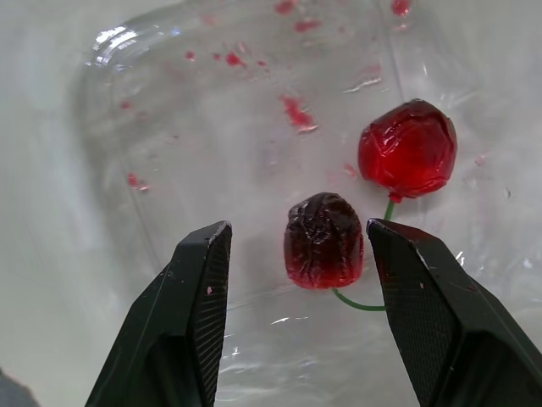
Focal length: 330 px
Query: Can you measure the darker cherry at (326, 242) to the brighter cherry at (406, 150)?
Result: Approx. 0.037m
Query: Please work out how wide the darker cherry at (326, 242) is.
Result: Approx. 0.025m
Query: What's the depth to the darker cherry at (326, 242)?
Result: Approx. 0.098m
